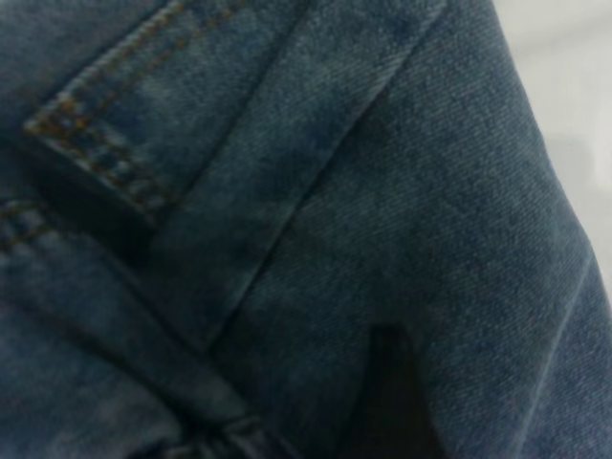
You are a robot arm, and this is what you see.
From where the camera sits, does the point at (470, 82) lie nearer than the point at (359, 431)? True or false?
False
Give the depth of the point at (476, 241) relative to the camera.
126 millimeters
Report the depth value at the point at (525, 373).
126 millimeters
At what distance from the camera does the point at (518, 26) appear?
164 millimeters
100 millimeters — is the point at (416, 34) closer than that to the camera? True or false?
False
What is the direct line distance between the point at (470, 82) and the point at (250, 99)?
49 millimeters
